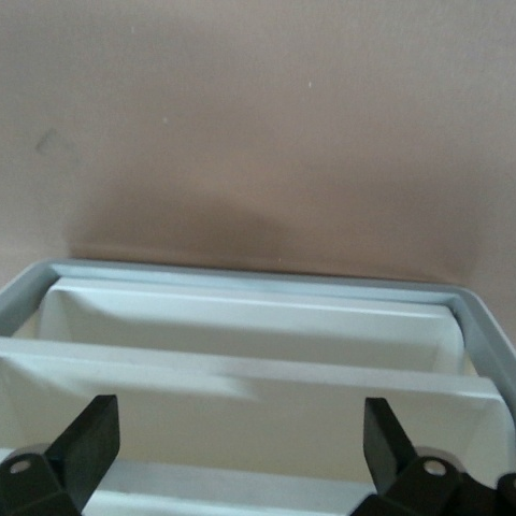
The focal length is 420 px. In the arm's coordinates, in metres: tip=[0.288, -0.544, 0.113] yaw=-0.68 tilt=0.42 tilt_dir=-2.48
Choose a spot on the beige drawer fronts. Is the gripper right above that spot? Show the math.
Beige drawer fronts: pixel (233, 376)
Spot straight below the gripper: (253, 358)
Offset right in the picture ≈ -0.009 m
Offset up in the picture ≈ -0.006 m
Picture right, in the arm's axes = (cos(yaw), sin(yaw)) = (cos(-0.68), sin(-0.68)) = (0.778, -0.629)
Picture up, in the arm's axes = (-sin(yaw), cos(yaw)) = (0.629, 0.778)
Move = offset right · picture right + offset up · picture up = -0.009 · (0.778, -0.629) + (-0.006) · (0.629, 0.778) = (-0.011, 0.001) m
Target = tip + move = (0.288, -0.544) + (-0.011, 0.001) = (0.277, -0.543) m
Distance to move = √((-0.011)² + 0.001²) = 0.011 m
Lined up (within 0.02 m)? 0.011 < 0.02, so yes
